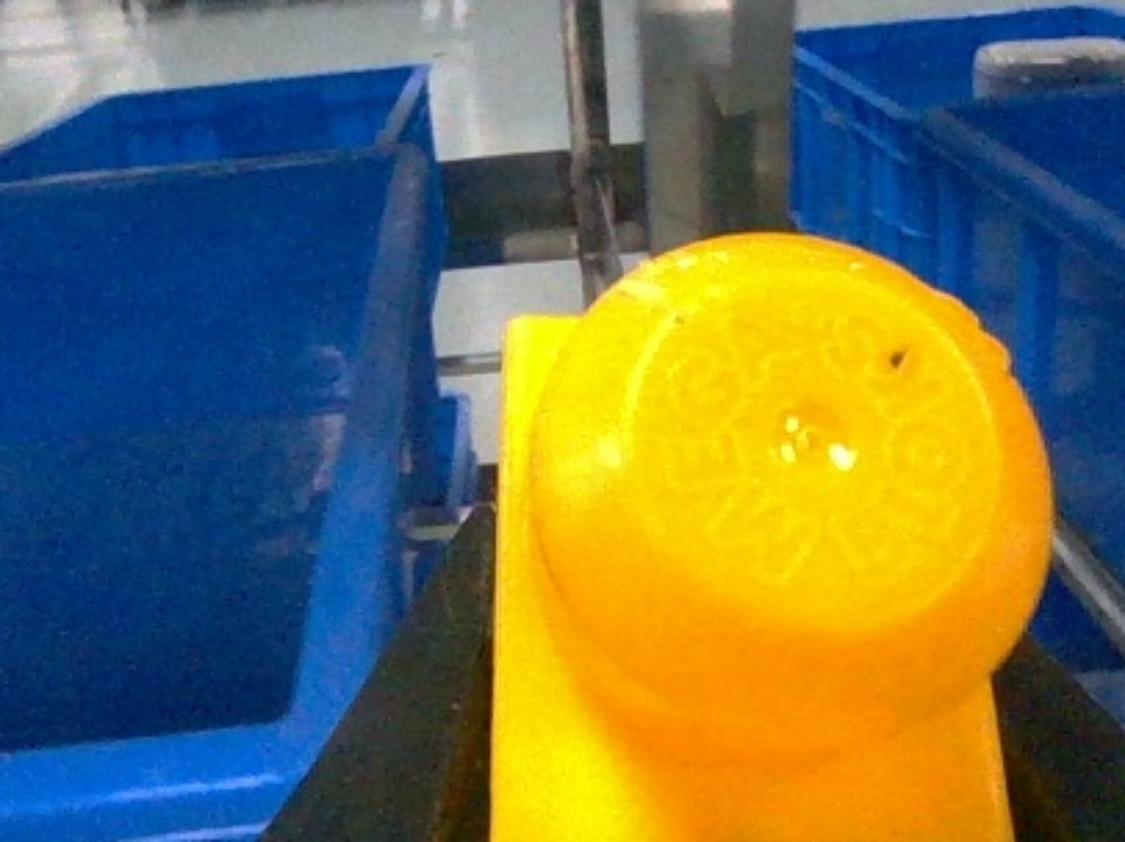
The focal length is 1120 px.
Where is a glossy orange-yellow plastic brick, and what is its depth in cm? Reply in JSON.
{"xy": [780, 508], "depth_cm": 6.1}
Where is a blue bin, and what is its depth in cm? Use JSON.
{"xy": [40, 488], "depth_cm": 66.1}
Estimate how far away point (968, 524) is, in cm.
6.3
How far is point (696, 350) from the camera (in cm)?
6.5
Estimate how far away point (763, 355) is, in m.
0.064
